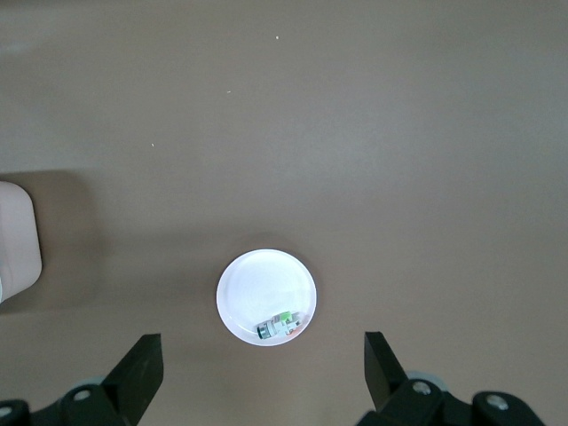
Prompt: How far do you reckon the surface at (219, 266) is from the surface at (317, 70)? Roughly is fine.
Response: Roughly 400 millimetres

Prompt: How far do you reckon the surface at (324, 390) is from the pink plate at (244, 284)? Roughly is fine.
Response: Roughly 265 millimetres

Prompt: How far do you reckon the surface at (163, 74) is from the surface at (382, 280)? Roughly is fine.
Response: Roughly 551 millimetres

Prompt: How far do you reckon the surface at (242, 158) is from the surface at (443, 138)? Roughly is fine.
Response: Roughly 370 millimetres

